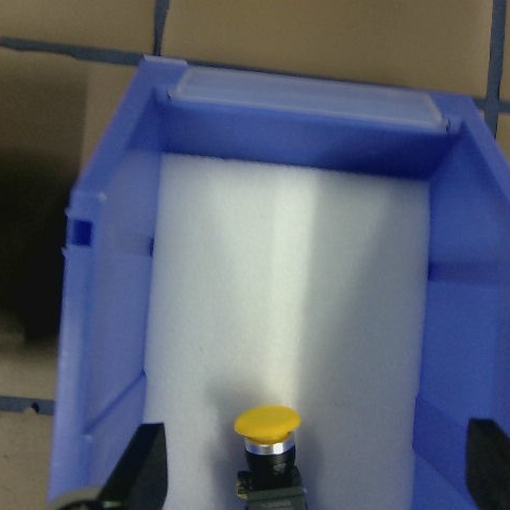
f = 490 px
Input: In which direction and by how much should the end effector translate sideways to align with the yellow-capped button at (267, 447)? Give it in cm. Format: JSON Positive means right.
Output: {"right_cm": -1.8}
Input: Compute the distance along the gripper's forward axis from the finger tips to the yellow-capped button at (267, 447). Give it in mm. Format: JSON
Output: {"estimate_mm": 107}
